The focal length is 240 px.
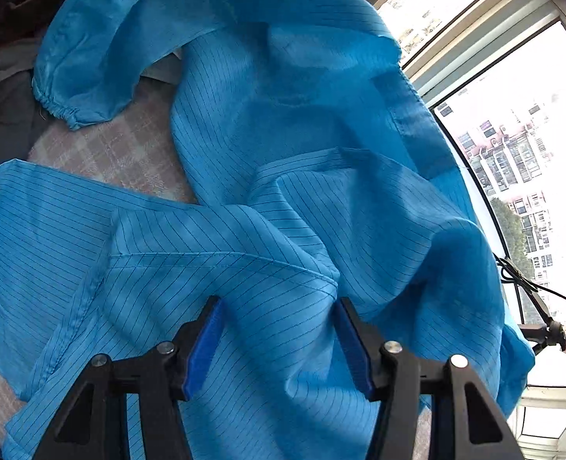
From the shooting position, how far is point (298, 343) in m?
0.097

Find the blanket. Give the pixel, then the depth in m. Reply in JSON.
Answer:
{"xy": [122, 150], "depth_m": 0.158}

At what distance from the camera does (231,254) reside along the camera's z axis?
114 millimetres

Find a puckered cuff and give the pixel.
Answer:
[55, 107]

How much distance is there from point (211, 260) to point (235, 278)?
0.016 meters

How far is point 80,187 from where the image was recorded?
0.453ft

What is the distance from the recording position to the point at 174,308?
0.113 meters

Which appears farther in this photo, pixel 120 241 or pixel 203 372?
pixel 120 241

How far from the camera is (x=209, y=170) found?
0.562 ft

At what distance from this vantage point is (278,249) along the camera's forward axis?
10.9 centimetres

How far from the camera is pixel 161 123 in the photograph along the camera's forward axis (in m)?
0.174

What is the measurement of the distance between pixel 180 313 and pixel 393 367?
103mm

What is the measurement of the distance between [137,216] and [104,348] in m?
0.093

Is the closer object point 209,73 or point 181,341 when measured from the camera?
point 181,341

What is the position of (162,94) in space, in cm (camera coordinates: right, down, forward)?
(-11.3, -13.0, 18.0)

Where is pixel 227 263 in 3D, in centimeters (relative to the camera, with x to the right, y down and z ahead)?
(-2.7, 1.6, 11.4)

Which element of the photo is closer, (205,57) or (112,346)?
(112,346)

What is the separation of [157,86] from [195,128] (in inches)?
3.23

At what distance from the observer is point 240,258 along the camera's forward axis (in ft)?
0.370
